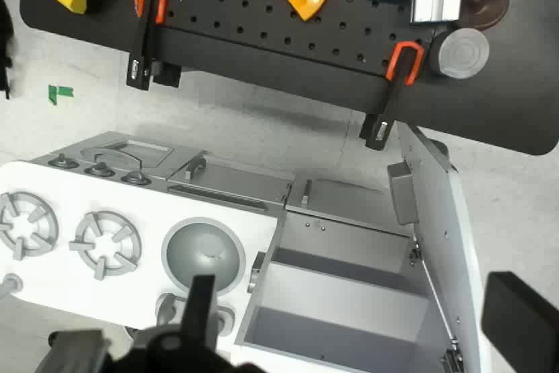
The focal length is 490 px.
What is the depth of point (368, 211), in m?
1.07
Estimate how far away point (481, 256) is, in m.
1.36
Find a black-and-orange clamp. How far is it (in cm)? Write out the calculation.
Pixel: (402, 71)
Endpoints: (370, 148), (414, 41)
Span in the image = √((414 − 370)² + (148 − 41)²) = 116 px
True span ≈ 11.1 cm
Depth = focal length × true span ÷ span in the image = 490 × 11.1 ÷ 116 = 46.9 cm
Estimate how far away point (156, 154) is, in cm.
114.9
